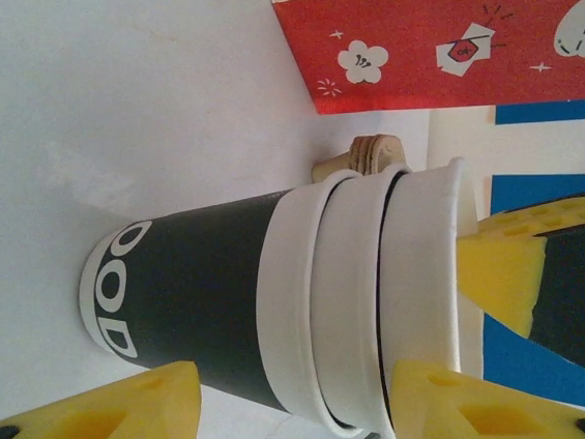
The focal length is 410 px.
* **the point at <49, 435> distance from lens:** 61 millimeters.
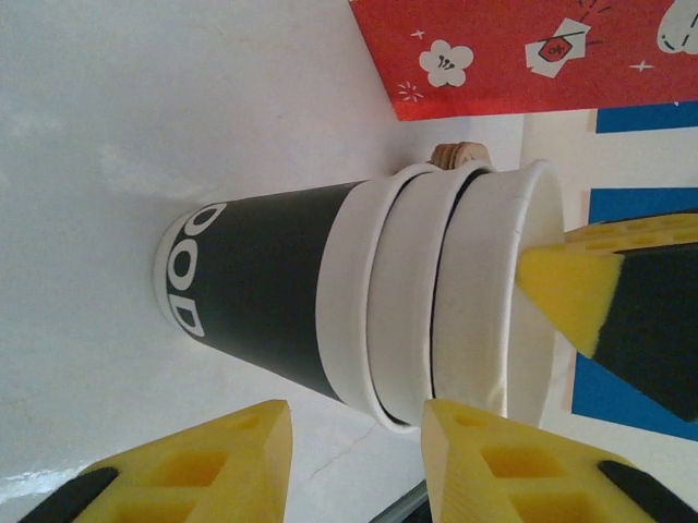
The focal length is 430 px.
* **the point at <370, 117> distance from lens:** 321 millimeters.
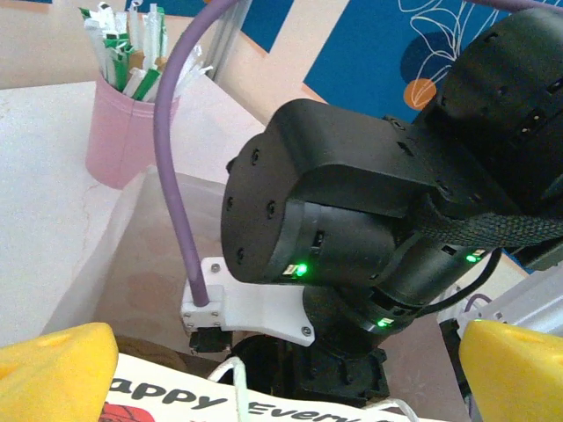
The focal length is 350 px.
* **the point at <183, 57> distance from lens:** 150 millimeters.
